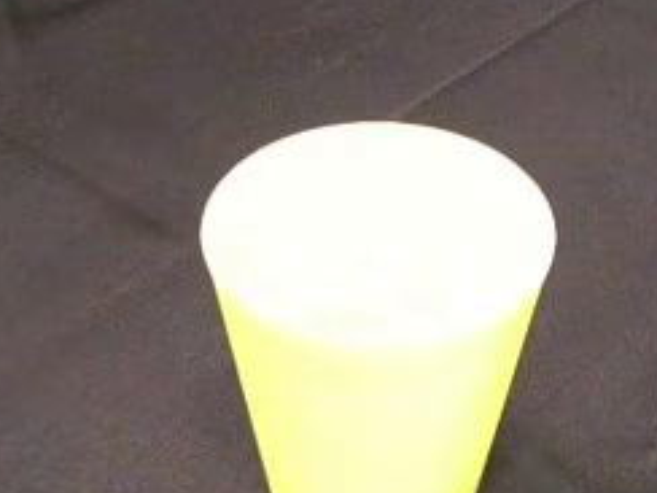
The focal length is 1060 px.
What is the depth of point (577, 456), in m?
0.253
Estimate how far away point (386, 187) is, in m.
0.221
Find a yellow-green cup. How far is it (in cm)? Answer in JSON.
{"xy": [375, 249], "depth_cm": 21.6}
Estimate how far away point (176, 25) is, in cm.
43.2
